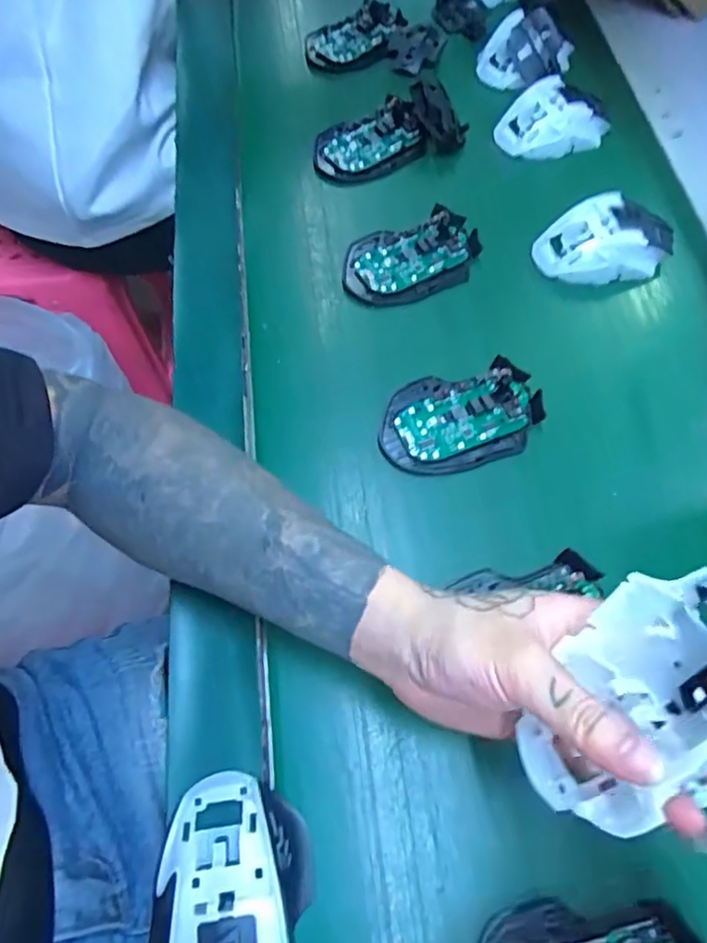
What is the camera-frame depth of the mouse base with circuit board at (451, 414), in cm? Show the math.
Opposite edges: (377, 443), (542, 393)
Actual size parallel to the image plane ≈ 12.1 cm
Size in the image = √((542 − 377)² + (443 − 393)²) = 172 px
Focal length ≈ 600 px
Depth = focal length × actual size ÷ size in the image = 600 × 12.1 ÷ 172 = 42.2 cm
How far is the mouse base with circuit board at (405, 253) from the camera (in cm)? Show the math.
Opposite edges: (345, 291), (478, 232)
Actual size parallel to the image plane ≈ 11.7 cm
Size in the image = √((478 − 345)² + (291 − 232)²) = 145 px
Depth = focal length × actual size ÷ size in the image = 600 × 11.7 ÷ 145 = 48.4 cm
